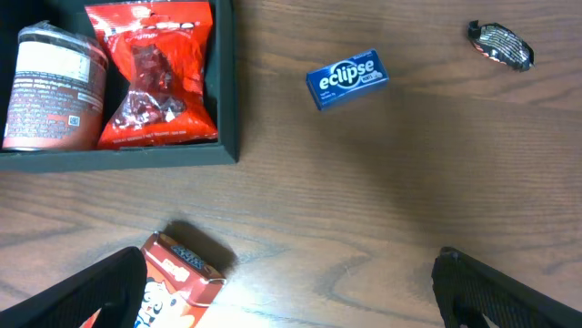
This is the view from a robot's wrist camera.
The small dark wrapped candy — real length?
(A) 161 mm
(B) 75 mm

(B)

